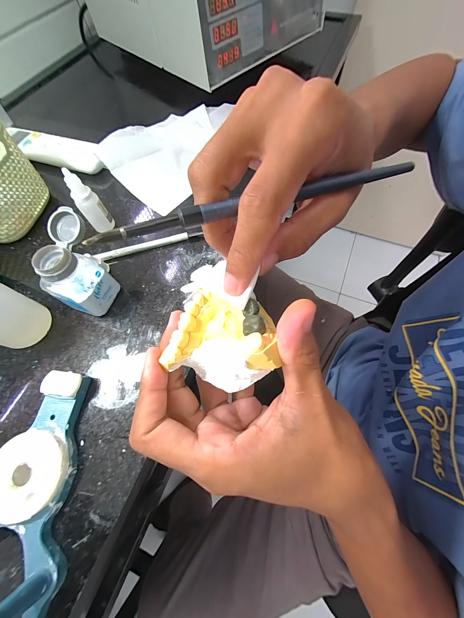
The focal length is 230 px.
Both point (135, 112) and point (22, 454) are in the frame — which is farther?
point (135, 112)

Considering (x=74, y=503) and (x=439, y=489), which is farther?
(x=439, y=489)

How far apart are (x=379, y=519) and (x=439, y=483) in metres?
0.149

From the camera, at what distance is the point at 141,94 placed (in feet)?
1.685

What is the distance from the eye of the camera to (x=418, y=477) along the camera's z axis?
0.749 ft

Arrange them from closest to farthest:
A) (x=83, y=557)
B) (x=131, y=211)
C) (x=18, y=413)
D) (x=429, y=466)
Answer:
(x=83, y=557) → (x=18, y=413) → (x=429, y=466) → (x=131, y=211)

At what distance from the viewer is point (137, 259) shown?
0.260 metres

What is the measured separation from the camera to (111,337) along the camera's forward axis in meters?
0.225

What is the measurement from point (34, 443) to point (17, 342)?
94 mm

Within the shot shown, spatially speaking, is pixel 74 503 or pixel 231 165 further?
pixel 74 503

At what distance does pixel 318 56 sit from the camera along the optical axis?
479mm

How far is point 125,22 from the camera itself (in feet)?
1.348

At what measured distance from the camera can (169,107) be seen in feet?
1.594

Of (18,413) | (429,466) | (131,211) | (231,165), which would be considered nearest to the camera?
(231,165)

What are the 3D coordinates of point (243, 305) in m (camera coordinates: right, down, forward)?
(0.006, -0.002, 0.116)

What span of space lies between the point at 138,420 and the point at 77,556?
141 mm

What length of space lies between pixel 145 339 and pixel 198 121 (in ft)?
1.262

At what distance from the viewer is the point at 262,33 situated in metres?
0.390

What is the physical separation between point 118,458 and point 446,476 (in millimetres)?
284

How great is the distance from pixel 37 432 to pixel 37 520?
0.190 ft

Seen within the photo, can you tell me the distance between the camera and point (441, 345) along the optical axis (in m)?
0.208

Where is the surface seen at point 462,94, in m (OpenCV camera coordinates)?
(0.216, -0.201, 0.212)

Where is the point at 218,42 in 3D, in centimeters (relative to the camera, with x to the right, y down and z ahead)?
(-2.0, -41.5, 35.3)
